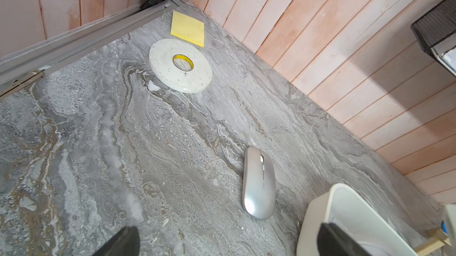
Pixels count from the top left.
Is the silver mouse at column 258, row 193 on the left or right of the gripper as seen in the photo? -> Right
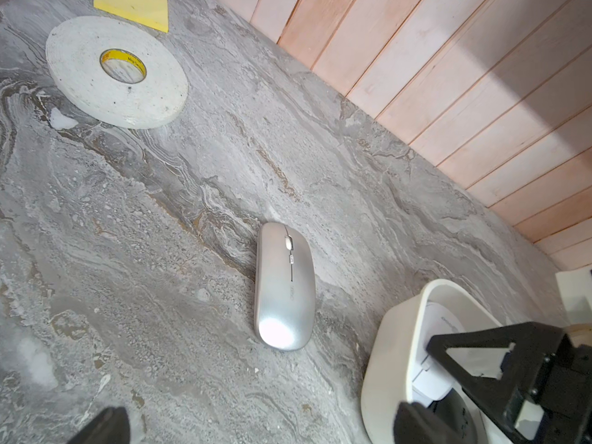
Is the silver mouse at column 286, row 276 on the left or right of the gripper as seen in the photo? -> Right
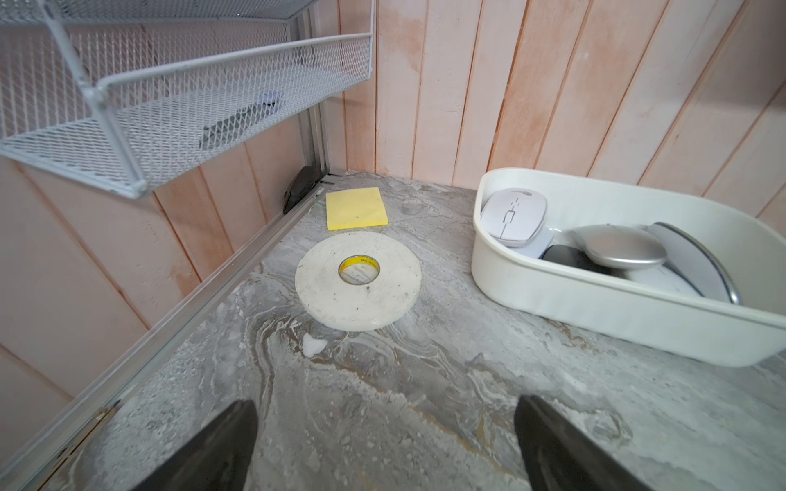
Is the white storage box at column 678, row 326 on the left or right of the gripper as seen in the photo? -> Right
